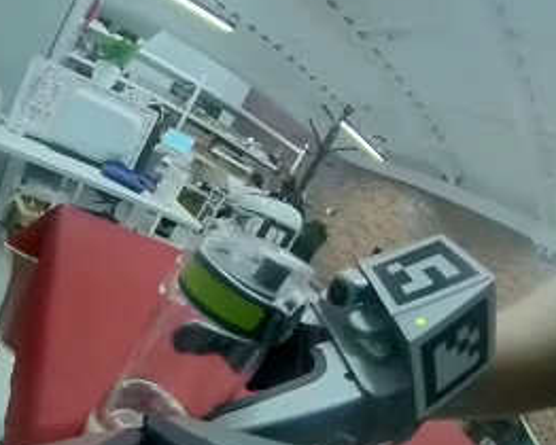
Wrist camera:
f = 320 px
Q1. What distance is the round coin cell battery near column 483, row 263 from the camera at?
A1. I can't see the round coin cell battery here.

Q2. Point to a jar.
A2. column 238, row 282

